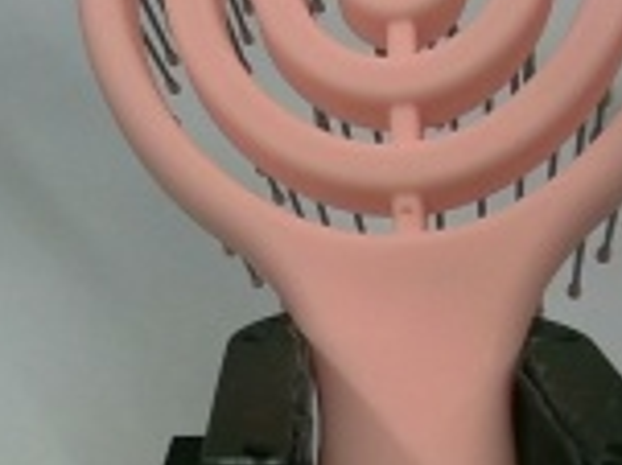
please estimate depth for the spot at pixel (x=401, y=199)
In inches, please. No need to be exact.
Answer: 3 in
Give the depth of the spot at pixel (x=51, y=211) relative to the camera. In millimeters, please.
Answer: 277 mm
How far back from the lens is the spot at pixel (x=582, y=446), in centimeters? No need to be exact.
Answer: 6 cm
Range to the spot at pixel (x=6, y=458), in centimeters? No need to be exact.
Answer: 22 cm
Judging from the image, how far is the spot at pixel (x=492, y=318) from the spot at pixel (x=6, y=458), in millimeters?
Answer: 174 mm
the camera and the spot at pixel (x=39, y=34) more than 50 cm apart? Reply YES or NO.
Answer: NO
